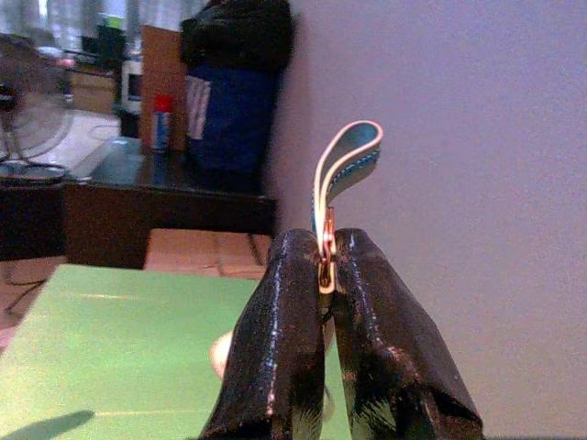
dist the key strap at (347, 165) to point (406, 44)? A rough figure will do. 474 millimeters
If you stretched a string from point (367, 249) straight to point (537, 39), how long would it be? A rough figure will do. 340 millimeters
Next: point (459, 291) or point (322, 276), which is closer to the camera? point (322, 276)
